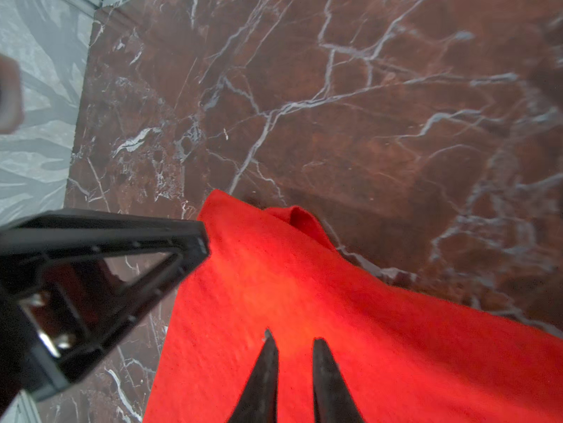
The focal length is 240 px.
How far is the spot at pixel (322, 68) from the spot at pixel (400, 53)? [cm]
5.3 centimetres
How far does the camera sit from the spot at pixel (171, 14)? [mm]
290 millimetres
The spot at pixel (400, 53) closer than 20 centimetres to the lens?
Yes
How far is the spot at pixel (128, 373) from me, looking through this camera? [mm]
300 millimetres
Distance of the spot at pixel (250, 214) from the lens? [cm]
17.1 centimetres
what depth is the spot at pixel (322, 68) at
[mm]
172 millimetres
